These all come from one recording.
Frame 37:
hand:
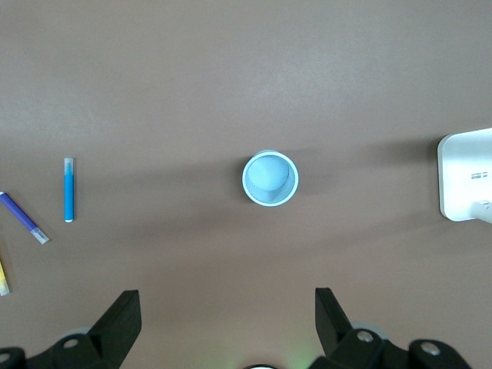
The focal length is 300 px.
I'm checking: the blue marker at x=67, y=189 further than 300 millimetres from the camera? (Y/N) Y.
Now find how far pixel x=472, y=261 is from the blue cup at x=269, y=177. Approximately 454 millimetres.
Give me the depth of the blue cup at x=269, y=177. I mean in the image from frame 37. Approximately 574 millimetres.
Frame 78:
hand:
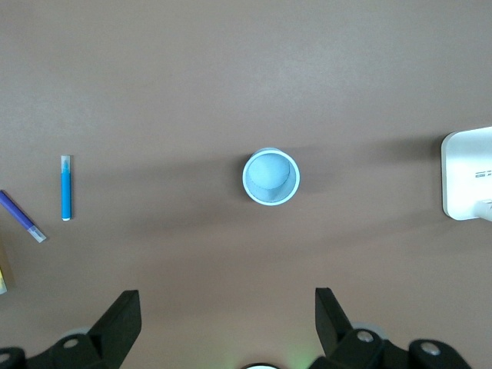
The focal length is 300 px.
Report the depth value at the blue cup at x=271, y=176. Approximately 565 millimetres.
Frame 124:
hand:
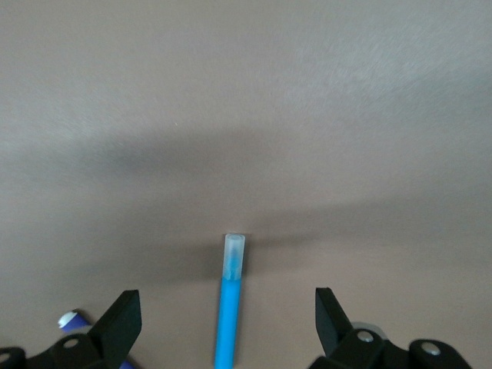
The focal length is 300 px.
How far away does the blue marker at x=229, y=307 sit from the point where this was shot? Approximately 244 millimetres.
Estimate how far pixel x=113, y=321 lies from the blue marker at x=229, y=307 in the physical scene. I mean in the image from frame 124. Approximately 138 millimetres.
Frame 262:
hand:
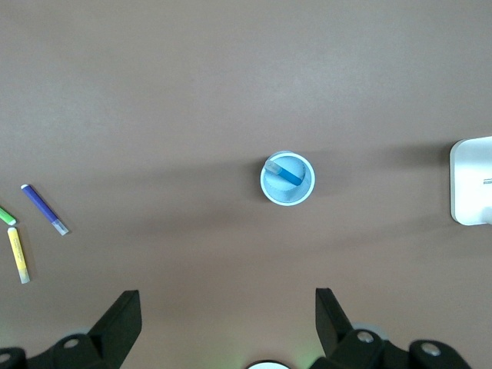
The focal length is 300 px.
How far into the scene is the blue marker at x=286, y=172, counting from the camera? Approximately 585 millimetres.
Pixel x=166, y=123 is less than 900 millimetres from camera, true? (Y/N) Y.
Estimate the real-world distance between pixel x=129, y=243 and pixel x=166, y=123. Approximately 275 millimetres.
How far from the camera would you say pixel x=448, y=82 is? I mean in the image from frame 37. Approximately 531 millimetres.
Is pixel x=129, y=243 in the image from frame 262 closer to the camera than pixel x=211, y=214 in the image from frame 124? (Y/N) N.
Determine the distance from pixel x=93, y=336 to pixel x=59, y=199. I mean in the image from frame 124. Approximately 166 millimetres.
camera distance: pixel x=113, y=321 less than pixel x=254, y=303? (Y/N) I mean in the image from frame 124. Y.
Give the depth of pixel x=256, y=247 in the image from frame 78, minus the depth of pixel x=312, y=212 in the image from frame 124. 371 millimetres.
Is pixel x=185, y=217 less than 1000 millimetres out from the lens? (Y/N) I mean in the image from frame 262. Y.
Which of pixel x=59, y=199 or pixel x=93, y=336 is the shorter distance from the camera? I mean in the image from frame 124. Pixel x=93, y=336.
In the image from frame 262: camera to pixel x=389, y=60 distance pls Approximately 537 millimetres.
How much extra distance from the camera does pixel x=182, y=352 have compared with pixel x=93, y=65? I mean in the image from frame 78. Approximately 139 millimetres.
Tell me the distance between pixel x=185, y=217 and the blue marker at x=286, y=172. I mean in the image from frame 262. Approximately 230 millimetres.
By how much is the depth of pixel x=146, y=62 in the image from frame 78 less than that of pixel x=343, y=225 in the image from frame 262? 80 millimetres.
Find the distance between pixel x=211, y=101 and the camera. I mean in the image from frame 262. Approximately 571 millimetres.
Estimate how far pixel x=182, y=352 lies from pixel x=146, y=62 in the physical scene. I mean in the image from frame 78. Approximately 618 millimetres.
